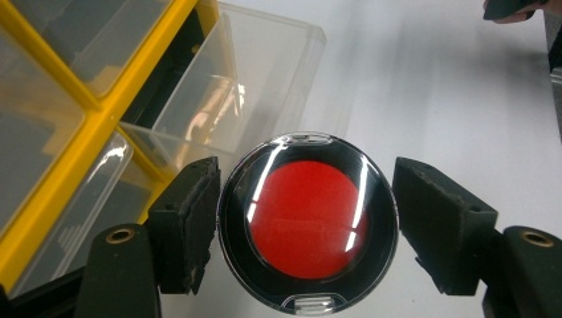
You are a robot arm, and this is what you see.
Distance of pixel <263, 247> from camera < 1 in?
No

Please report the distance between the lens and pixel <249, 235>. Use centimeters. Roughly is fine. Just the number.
8

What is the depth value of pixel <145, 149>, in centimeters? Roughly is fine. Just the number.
18

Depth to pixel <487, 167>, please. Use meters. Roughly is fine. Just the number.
0.27

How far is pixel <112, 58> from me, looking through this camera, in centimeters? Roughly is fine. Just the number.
15

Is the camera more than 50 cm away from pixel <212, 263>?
No

